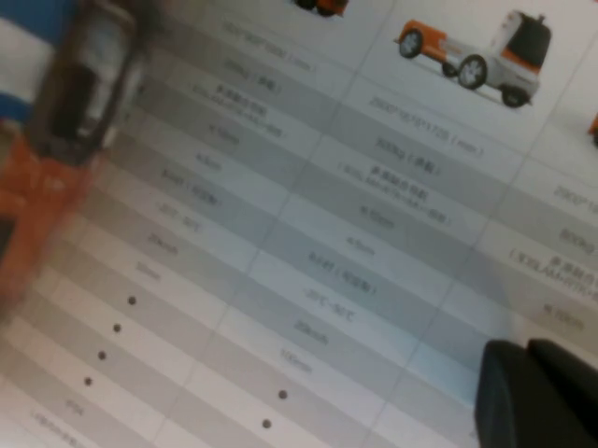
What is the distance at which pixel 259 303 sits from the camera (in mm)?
138

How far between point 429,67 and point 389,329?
0.062 metres

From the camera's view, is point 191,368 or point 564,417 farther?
point 191,368

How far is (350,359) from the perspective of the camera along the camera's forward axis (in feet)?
0.436

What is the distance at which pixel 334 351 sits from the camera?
134 mm

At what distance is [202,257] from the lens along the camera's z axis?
0.142m

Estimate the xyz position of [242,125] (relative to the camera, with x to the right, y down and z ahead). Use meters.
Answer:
(-0.014, -0.028, 0.141)

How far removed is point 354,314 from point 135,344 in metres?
0.057

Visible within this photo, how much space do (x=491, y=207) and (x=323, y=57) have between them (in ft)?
0.175

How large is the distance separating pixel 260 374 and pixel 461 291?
0.168 feet

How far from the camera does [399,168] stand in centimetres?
13.2

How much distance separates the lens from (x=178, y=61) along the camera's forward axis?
0.146 metres

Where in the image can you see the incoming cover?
(57, 140)

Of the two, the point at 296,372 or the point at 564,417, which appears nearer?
the point at 564,417

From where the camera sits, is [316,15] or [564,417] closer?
[564,417]

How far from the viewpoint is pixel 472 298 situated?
12.8cm

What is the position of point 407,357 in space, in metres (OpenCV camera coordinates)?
(0.025, 0.028, 0.130)

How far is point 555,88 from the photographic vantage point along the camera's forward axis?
12.7cm
